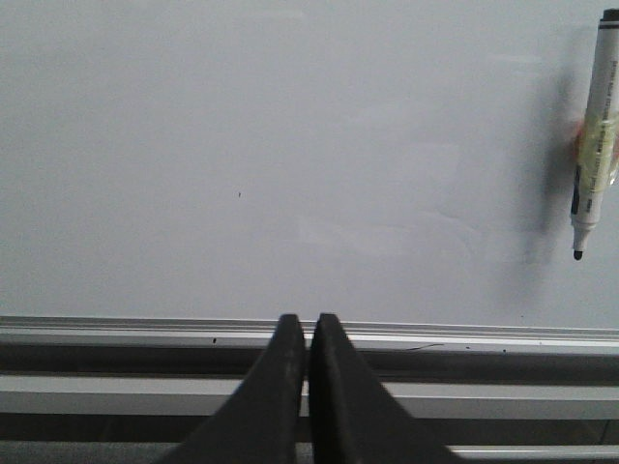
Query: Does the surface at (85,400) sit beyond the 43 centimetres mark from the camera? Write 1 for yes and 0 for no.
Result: 0
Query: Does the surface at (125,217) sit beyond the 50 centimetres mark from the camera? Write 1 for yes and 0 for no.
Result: 0
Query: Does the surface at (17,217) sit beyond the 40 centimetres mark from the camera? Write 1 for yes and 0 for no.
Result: 0
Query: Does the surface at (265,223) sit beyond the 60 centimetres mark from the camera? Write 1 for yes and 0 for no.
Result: 0
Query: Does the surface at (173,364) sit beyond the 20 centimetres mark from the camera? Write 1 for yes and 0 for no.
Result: 1
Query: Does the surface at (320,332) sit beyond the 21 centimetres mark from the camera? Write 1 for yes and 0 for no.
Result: 0
